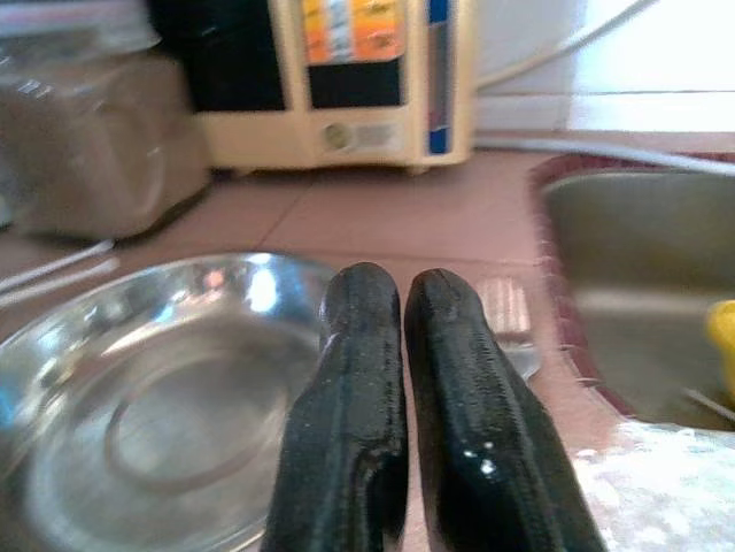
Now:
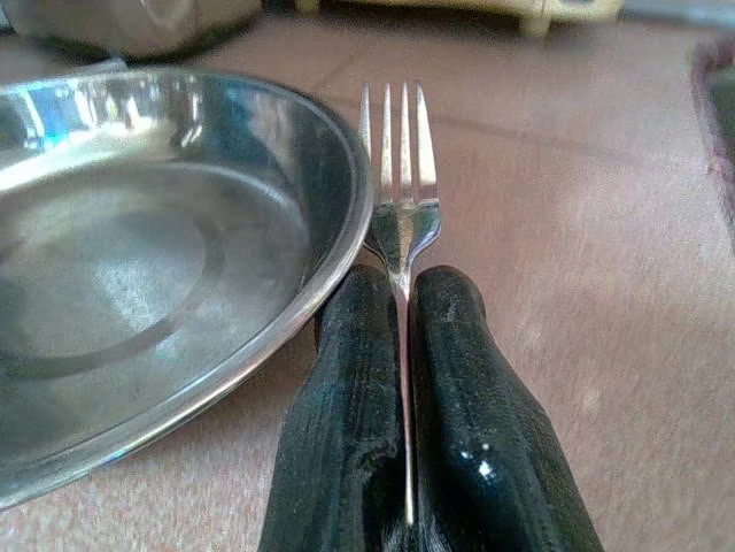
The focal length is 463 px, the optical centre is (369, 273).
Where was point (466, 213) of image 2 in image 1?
hidden
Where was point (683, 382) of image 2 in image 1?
hidden
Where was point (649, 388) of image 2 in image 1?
hidden
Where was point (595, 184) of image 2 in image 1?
hidden
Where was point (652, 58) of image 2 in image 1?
[503, 183]
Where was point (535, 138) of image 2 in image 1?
[426, 258]
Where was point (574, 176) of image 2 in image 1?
hidden
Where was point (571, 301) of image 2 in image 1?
hidden
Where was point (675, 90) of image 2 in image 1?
[519, 206]
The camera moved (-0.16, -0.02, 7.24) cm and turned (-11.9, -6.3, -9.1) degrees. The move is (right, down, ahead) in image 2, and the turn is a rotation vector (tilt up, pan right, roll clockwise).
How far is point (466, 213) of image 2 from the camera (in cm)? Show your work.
Same point in image 1: hidden, so can't triangulate
Estimated depth: about 16.7 cm
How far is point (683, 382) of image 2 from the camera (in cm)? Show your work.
Same point in image 1: hidden, so can't triangulate
Estimated depth: about 11.8 cm
